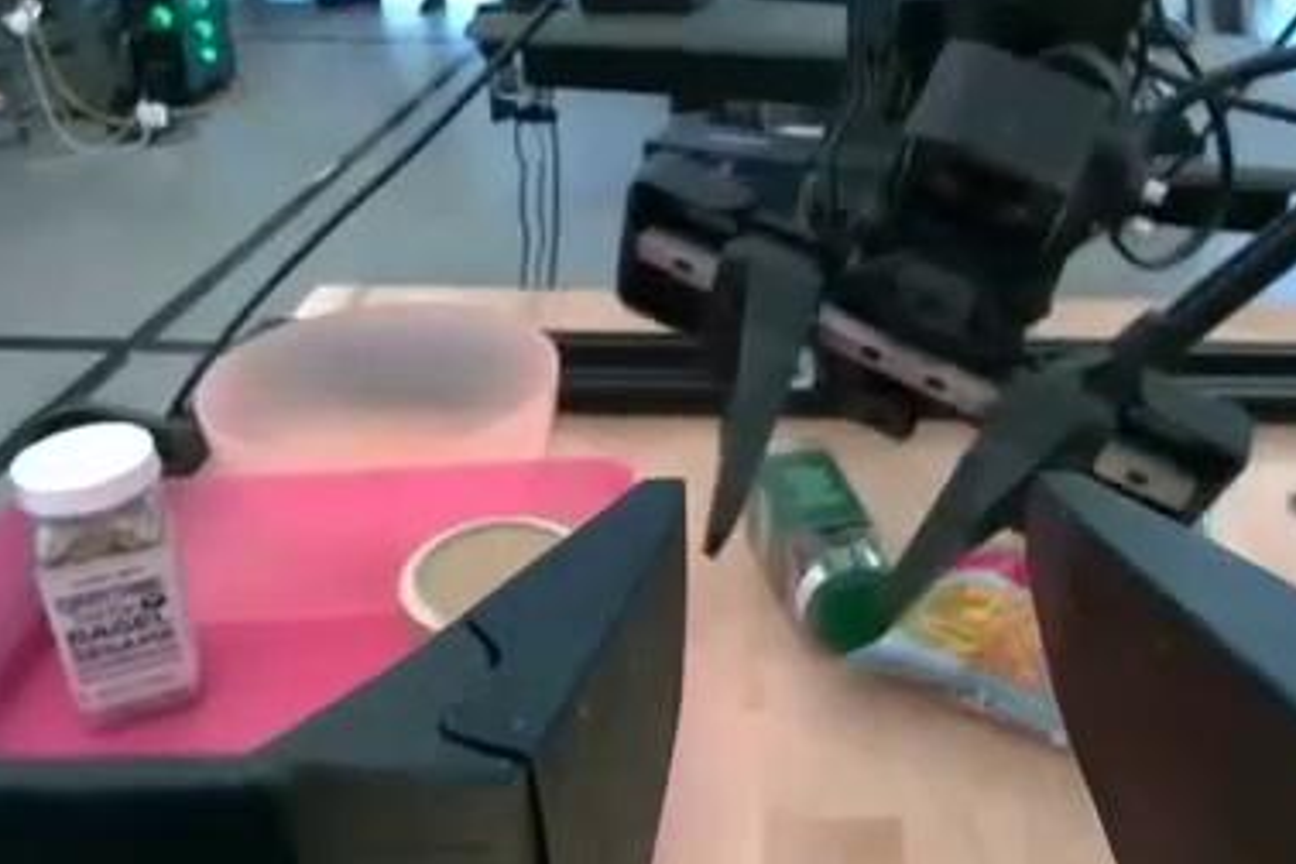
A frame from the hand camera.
- How big is the spice jar at (104, 577) along its longest side (m)?
= 0.110
